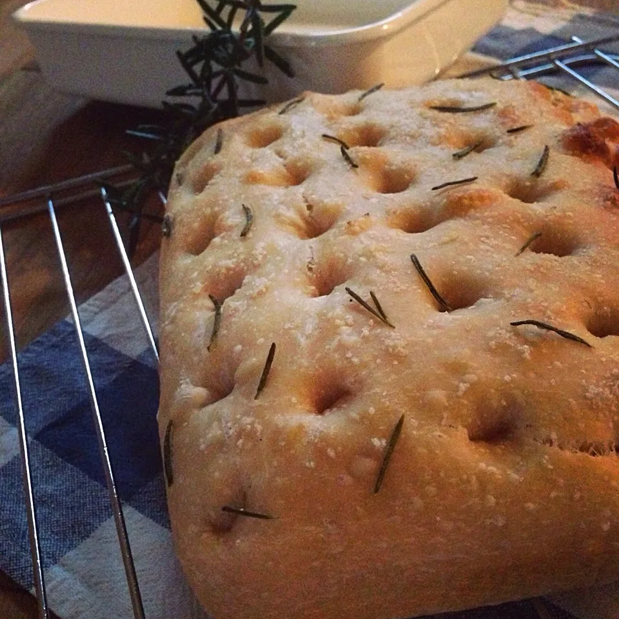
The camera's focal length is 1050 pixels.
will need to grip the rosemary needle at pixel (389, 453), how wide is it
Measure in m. roughly 0.002 m
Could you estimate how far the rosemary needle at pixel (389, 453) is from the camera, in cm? Maybe 26.8 cm.
